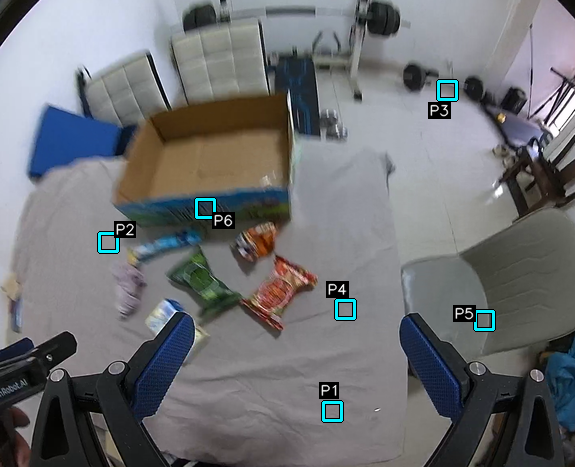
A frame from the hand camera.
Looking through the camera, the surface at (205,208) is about 363 mm away.
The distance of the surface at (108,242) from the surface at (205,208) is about 264 mm.
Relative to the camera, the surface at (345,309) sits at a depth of 366 mm.
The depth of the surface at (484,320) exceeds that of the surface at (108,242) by 161 mm.
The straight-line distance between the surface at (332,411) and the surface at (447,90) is 2751 mm.
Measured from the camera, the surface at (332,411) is 302 mm away.
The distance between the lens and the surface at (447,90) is 1790 mm.
